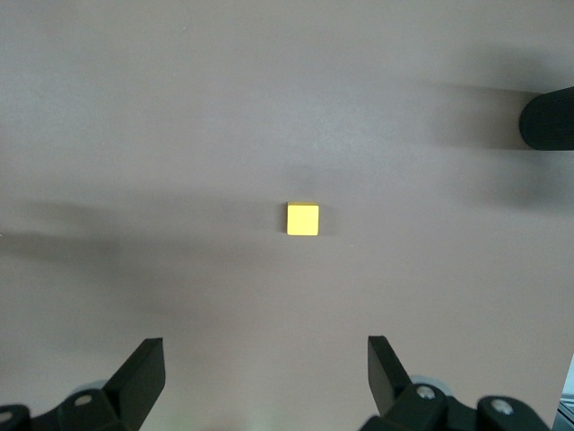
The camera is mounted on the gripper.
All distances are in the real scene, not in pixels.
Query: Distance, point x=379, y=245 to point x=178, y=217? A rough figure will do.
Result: 358 millimeters
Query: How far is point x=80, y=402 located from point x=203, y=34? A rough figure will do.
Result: 572 millimeters
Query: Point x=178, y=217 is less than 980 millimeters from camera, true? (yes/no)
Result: yes
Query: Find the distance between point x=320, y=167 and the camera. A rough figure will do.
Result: 595 millimeters
